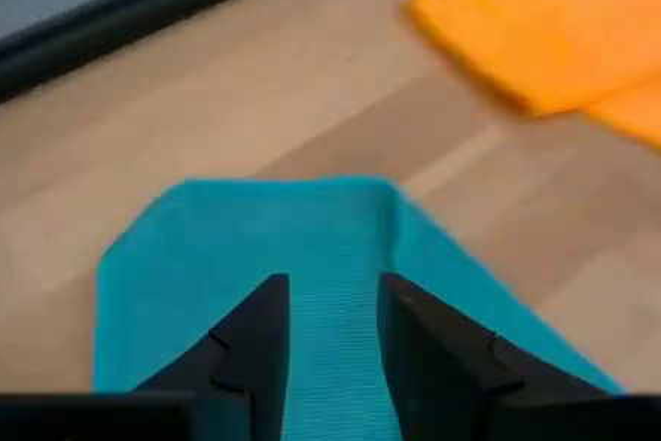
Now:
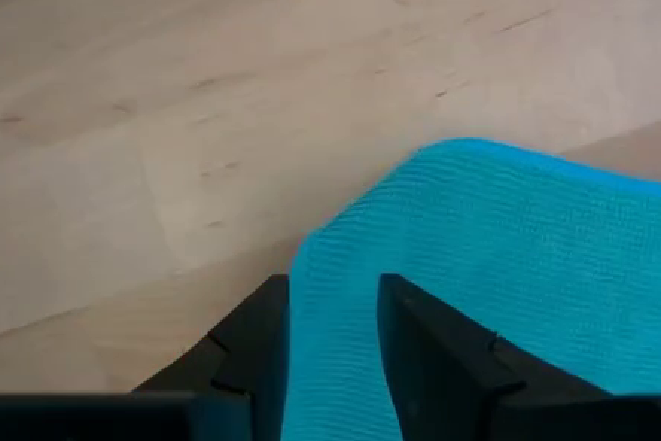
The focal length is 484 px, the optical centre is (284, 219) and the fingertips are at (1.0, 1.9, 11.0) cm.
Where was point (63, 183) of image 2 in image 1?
out of view
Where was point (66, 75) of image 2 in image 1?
out of view
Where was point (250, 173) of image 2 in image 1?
[71, 227]
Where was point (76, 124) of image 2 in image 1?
out of view
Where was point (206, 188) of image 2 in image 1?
[46, 242]
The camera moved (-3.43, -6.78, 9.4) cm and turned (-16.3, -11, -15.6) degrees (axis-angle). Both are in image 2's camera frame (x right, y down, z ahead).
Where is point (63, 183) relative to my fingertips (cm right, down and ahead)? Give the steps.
Same point in image 1: out of view, so can't triangulate
Depth ~ 13.3 cm
Right of the camera = (x - centre x) * depth / focal length = (63 - 284) * 13.3 / 484 = -6.1 cm
Down from the camera = (y - centre y) * depth / focal length = (183 - 219) * 13.3 / 484 = -1.0 cm
From the fingertips = (right, down, depth) - fingertips = (-6.1, -1.0, 13.3) - (1.0, 1.9, 11.0) = (-7.1, -2.9, 2.3) cm
Would closing now pinch that exact spot? no
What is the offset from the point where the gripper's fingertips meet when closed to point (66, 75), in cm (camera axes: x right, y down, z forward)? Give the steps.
Same point in image 1: out of view, so can't triangulate
Depth ~ 13.2 cm
Right of the camera = (x - centre x) * depth / focal length = (66 - 284) * 13.2 / 484 = -5.9 cm
Down from the camera = (y - centre y) * depth / focal length = (75 - 219) * 13.2 / 484 = -3.9 cm
From the fingertips = (right, down, depth) - fingertips = (-5.9, -3.9, 13.2) - (1.0, 1.9, 11.0) = (-6.9, -5.8, 2.2) cm
Would closing now pinch that exact spot? no
